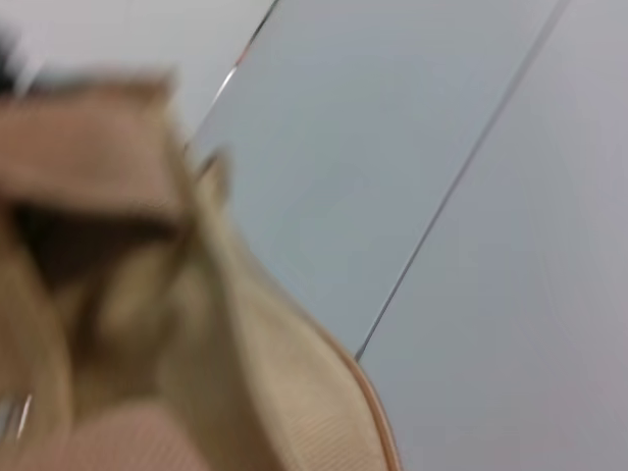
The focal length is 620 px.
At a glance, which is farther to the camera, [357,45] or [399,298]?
[357,45]

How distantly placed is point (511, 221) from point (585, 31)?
18.8cm

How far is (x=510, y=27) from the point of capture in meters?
0.60

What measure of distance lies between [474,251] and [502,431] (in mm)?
148

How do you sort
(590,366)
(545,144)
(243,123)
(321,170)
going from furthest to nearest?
(243,123), (321,170), (545,144), (590,366)

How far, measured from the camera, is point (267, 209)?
69.0 centimetres

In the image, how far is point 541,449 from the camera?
1.444ft

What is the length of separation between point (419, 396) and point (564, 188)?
207mm

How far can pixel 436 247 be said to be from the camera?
0.55 m

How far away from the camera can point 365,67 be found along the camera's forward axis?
0.69 m

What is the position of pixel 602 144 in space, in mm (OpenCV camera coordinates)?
(233, -74, 502)

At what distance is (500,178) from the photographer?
1.771ft

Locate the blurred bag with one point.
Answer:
(244, 376)

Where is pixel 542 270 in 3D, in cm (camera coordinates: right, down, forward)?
(18.1, 2.8, 48.9)

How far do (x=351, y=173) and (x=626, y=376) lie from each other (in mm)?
319

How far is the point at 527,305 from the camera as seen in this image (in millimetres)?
485

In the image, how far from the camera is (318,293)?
1.965ft

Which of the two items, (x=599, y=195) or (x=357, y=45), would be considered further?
(x=357, y=45)
